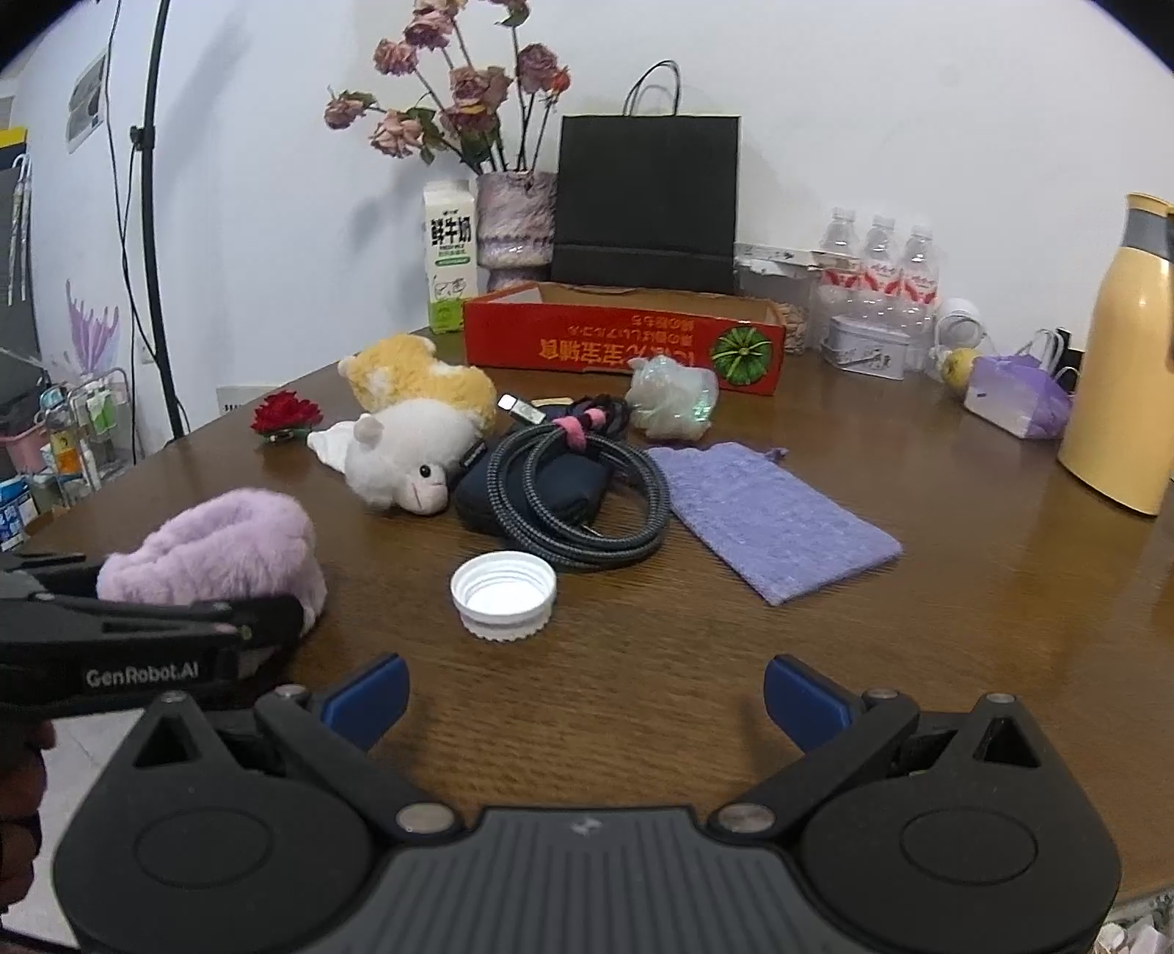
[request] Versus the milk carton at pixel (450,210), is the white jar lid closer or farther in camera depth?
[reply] Closer
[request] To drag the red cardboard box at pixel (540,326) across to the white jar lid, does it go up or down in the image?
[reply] Down
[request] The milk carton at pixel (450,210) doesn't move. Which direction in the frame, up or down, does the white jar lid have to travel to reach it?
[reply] Up
